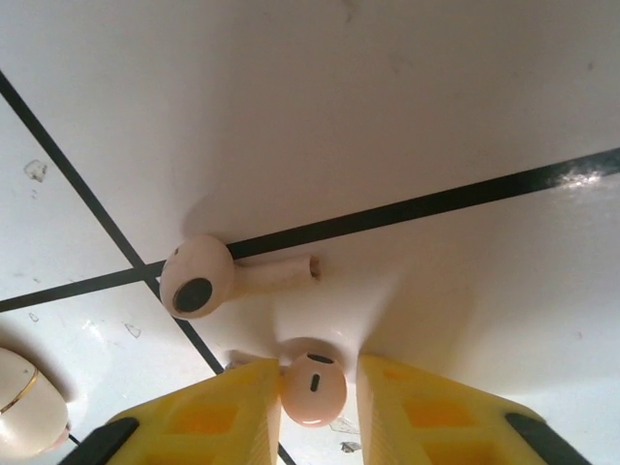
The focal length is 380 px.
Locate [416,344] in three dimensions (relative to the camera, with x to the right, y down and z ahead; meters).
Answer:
(0.023, 0.024, 0.083)

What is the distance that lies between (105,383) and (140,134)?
0.097 metres

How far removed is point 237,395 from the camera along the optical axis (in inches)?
2.83

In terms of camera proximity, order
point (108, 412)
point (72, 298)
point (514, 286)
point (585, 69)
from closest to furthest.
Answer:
point (585, 69) → point (514, 286) → point (72, 298) → point (108, 412)

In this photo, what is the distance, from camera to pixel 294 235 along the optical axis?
7.4 cm

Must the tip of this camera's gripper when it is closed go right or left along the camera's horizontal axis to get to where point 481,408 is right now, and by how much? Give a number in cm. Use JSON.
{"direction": "right", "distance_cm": 2.7}

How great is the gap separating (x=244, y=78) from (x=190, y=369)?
3.32 inches

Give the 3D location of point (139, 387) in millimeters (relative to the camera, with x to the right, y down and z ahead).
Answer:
(-55, 49, 123)

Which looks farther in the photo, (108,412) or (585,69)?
(108,412)

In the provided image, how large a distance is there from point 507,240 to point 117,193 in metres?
0.075

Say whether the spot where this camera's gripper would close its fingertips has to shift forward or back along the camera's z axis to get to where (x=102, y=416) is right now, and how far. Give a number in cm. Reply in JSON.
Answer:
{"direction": "forward", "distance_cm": 5.0}

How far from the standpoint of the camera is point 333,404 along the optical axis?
0.088 m

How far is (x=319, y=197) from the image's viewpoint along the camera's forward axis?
2.69 inches

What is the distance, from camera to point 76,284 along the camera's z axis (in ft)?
0.328

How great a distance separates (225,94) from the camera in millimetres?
62

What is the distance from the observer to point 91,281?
98 mm

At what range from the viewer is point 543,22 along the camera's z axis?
0.155 feet

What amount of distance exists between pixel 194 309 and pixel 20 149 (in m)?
0.051

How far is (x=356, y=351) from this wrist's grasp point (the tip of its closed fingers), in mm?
12

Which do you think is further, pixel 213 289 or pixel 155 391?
pixel 155 391

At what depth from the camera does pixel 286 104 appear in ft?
0.198

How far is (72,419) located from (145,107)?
0.473ft

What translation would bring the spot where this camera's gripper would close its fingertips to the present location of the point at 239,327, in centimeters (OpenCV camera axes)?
(-1.9, -1.2, 0.1)

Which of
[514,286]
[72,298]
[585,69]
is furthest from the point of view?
[72,298]

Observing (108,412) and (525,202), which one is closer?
(525,202)

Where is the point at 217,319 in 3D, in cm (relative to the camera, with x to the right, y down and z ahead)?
(-2.3, 2.0, 9.4)

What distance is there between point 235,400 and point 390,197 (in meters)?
0.046
